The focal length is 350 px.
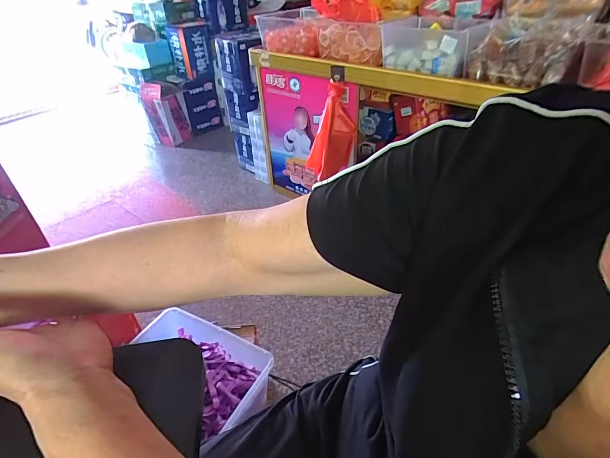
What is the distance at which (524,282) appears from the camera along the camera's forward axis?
0.180 metres

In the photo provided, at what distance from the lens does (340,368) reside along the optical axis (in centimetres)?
114.5

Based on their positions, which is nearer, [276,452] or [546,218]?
[546,218]

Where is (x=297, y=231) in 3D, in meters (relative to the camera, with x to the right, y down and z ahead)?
(-0.006, 0.002, 0.276)

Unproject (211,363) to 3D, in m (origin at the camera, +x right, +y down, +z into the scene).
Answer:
(-0.201, 0.287, 0.758)

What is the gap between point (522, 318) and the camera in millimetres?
174

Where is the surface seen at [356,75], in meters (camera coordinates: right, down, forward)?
(0.202, -0.603, 1.393)

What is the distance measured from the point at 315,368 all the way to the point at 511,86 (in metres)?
1.079

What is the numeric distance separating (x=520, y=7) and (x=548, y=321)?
61.49 inches

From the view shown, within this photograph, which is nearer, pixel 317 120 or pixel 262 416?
pixel 262 416

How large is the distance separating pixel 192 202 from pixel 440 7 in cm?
159.6

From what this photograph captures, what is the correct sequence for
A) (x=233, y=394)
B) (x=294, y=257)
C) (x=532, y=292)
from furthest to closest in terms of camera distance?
1. (x=233, y=394)
2. (x=294, y=257)
3. (x=532, y=292)

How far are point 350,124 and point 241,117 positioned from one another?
2.960 ft

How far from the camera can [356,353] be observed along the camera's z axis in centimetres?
119.8

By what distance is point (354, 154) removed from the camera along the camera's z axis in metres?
1.641

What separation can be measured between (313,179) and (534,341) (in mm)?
1680

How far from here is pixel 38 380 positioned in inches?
8.79

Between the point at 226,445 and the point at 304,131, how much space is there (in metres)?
1.484

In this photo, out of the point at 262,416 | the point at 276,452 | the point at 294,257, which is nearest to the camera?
the point at 294,257

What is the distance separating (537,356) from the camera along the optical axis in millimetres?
166

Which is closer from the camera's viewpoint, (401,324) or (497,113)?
(497,113)

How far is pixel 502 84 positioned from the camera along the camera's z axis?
110.6 cm

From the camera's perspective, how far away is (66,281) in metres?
0.292
